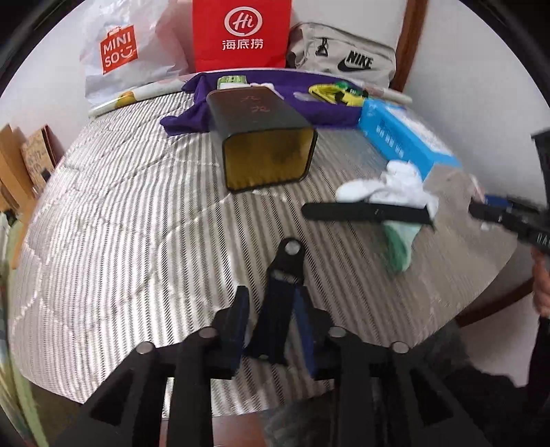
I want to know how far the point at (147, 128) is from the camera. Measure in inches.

10 inches

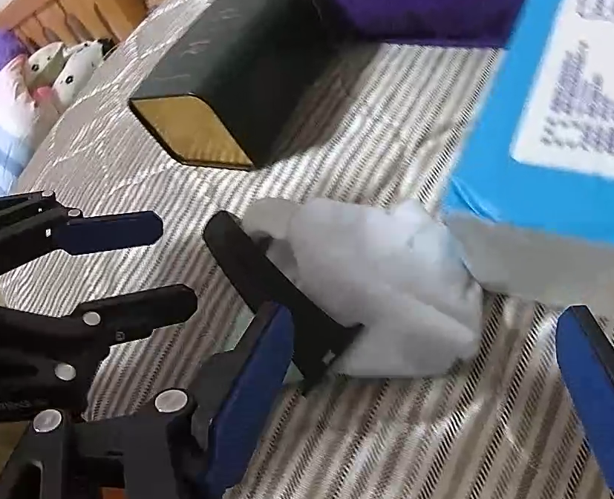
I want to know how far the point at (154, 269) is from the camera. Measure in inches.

10 inches

